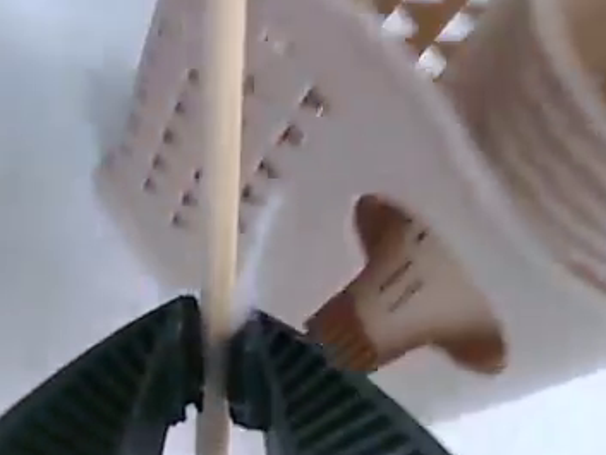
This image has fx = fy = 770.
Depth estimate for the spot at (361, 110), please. Roughly 15.8 cm
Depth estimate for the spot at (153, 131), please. Roughly 22.1 cm
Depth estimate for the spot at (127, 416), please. Roughly 10.2 cm
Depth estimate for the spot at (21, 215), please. Roughly 25.2 cm
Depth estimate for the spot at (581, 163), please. Roughly 12.6 cm
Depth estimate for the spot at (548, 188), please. Roughly 13.5 cm
